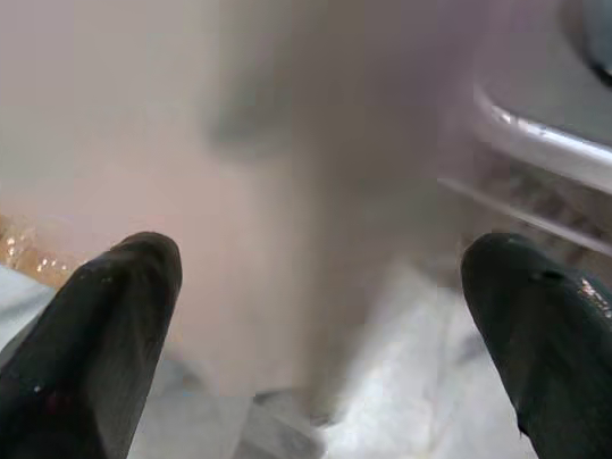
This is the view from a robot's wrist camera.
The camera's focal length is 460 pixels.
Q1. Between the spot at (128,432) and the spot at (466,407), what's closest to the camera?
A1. the spot at (128,432)

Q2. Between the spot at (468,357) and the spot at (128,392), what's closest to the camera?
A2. the spot at (128,392)

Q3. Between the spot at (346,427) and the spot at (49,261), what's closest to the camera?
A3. the spot at (346,427)

